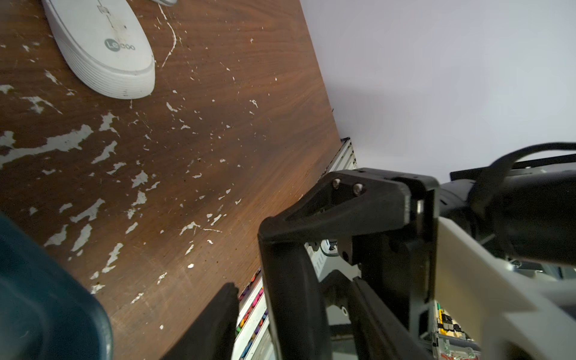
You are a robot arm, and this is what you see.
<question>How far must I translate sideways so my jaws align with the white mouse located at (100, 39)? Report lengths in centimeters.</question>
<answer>14.2 to the left</answer>
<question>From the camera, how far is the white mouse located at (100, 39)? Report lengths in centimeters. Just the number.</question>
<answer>15.1</answer>
